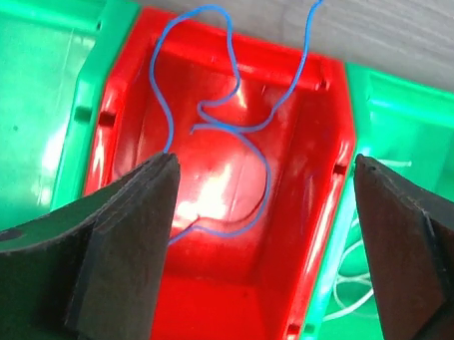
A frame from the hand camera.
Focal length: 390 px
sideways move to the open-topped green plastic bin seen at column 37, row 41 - left by 0.134 metres
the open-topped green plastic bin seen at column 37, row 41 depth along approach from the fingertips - 0.099 metres
